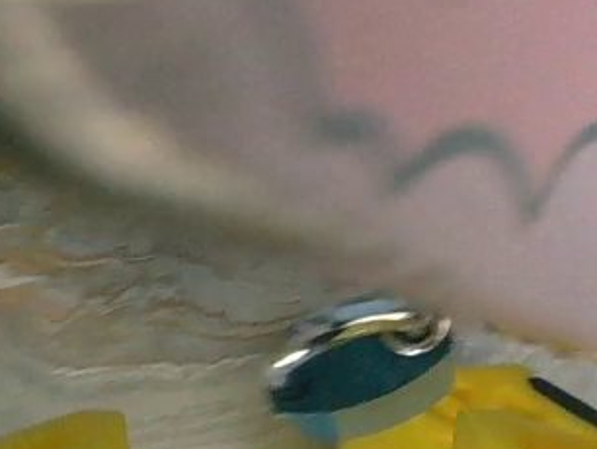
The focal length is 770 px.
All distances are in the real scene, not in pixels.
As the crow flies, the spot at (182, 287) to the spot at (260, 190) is 2.2 cm.
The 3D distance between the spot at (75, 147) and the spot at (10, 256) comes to 1.7 cm.
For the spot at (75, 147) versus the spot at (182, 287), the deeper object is the spot at (182, 287).
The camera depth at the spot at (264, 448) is 15.7 cm.
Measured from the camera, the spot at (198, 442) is 14.1 cm away.
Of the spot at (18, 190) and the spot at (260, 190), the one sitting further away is the spot at (260, 190).
